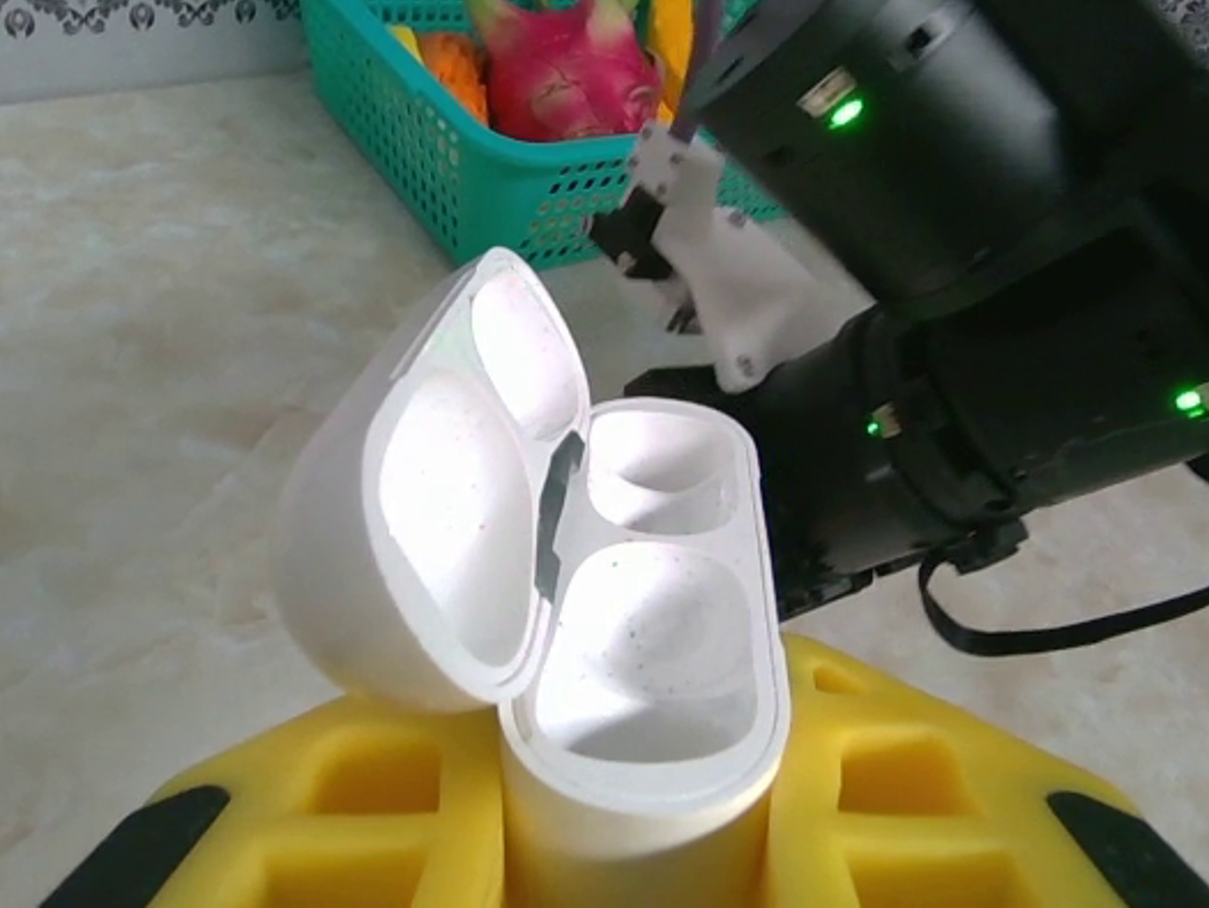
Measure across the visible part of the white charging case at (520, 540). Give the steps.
Actual size ≈ 4.0 cm
Edge pixels: (346, 396), (779, 755)
Apparent size = sqrt((779 - 346)^2 + (755 - 396)^2) = 562 px
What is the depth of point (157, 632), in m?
0.297
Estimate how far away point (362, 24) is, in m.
0.425
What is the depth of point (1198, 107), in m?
0.138
